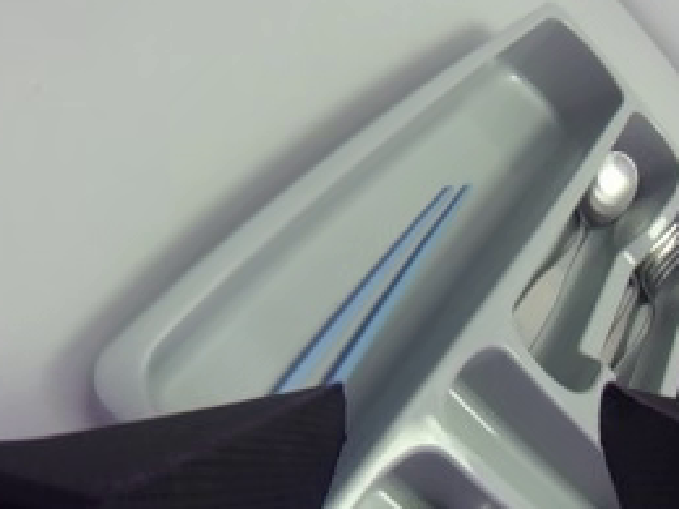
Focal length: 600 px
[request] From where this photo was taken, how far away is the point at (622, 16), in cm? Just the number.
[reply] 57.4
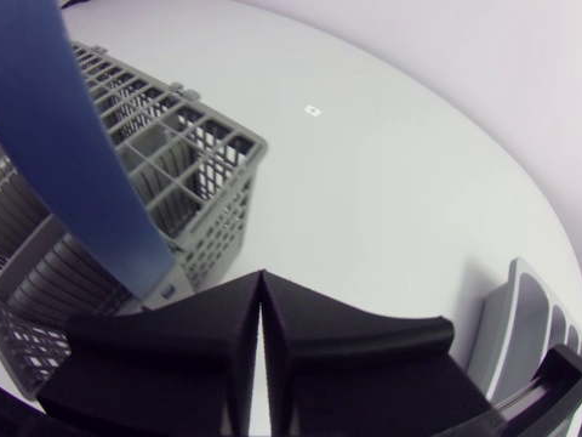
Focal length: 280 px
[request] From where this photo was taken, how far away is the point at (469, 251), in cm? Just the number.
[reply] 27.0
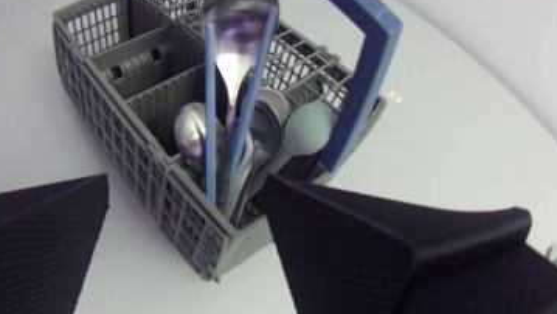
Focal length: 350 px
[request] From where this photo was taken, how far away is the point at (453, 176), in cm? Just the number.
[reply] 39.1
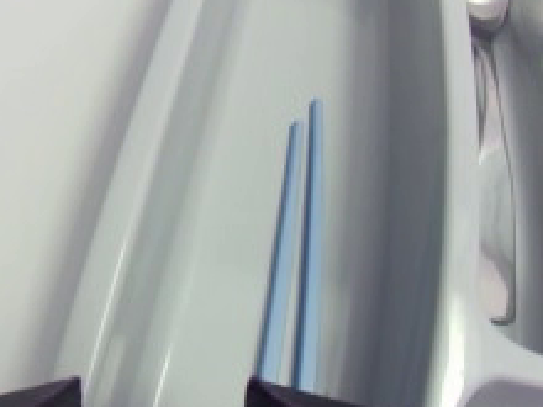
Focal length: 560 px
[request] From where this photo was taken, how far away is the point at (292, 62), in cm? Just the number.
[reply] 21.8
